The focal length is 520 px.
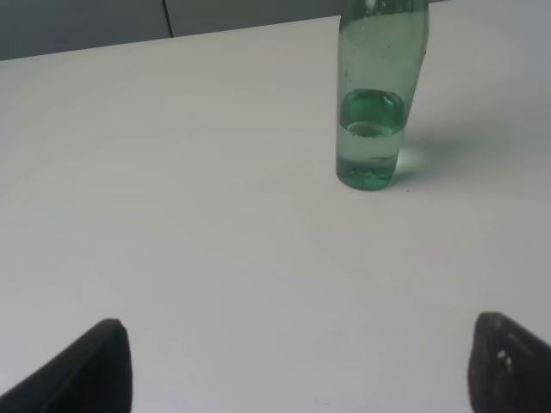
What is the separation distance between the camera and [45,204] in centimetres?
47.3

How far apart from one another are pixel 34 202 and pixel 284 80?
288mm

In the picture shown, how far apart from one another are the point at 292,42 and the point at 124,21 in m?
0.265

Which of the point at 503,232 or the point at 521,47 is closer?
the point at 503,232

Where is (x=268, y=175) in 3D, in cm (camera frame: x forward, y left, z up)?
(49.2, 0.6, 2.6)

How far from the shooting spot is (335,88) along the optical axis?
576 millimetres

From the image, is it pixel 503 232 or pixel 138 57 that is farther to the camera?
pixel 138 57

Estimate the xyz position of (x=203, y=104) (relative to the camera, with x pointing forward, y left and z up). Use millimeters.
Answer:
(564, 76, 107)

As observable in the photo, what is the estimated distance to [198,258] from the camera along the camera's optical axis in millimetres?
424

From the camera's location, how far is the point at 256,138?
20.77 inches

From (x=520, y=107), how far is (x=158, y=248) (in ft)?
1.265

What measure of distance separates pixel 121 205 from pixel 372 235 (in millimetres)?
222

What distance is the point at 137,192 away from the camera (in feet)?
1.571

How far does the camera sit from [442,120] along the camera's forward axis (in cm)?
53.6

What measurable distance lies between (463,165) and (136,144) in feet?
1.032

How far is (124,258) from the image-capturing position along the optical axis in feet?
1.406

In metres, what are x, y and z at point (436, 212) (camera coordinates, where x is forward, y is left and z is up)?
(0.448, -0.138, -0.007)

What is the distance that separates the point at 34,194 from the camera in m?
0.481

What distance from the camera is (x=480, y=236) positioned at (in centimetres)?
42.7

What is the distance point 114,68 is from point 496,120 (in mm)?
419
